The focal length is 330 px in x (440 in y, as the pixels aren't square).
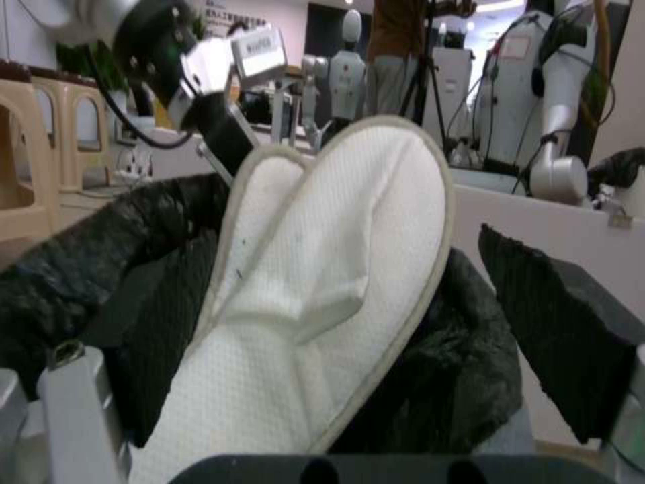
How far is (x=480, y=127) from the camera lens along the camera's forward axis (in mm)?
1214

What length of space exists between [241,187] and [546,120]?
1018 millimetres

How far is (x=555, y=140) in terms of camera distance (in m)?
0.91

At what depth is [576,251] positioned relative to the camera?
0.63 meters

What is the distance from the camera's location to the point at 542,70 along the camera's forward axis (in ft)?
3.40

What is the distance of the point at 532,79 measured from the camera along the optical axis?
1062 mm

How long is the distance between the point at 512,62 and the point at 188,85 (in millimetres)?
1159

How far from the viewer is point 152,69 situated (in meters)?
0.28

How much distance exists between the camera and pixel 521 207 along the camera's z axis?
2.022ft

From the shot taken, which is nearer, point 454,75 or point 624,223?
point 624,223

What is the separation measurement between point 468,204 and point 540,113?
27.97 inches

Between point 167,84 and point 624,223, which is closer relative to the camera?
point 167,84

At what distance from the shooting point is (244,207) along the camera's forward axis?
24.8 cm

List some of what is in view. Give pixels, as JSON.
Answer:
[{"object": "slippers", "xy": [322, 269]}]

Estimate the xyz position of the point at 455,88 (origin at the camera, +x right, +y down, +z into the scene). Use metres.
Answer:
(0.976, -0.857, 2.434)

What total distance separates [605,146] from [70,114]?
2671 mm

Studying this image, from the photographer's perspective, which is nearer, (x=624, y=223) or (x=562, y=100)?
(x=624, y=223)

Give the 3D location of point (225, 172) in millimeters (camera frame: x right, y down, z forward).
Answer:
(-87, -46, 289)
